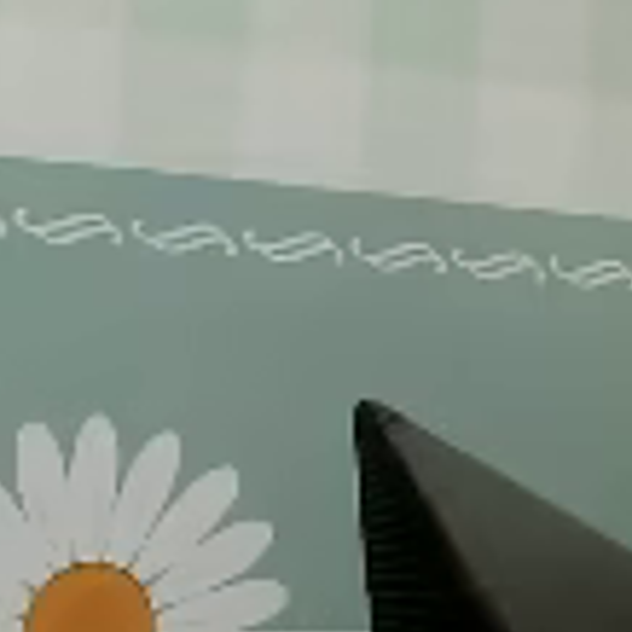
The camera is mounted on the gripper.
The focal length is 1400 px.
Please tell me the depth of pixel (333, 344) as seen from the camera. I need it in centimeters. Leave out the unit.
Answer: 42.9
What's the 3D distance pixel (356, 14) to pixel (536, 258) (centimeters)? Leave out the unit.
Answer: 9.8
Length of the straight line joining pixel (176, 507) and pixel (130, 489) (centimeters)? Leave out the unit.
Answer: 1.5
